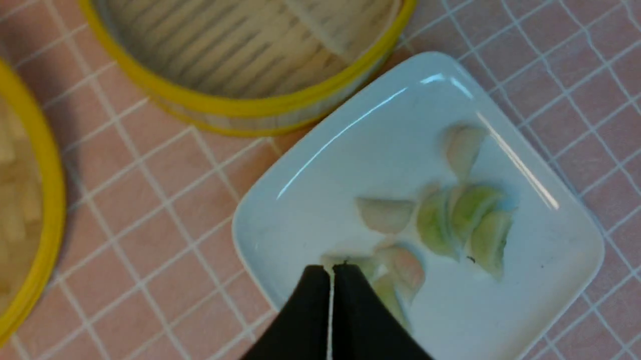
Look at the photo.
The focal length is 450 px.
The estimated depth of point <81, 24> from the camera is 36.5 cm.
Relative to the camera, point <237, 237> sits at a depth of 33.2 cm.
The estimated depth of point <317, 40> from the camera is 35.0 cm.
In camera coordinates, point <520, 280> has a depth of 37.4 cm.
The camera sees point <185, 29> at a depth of 32.3 cm.
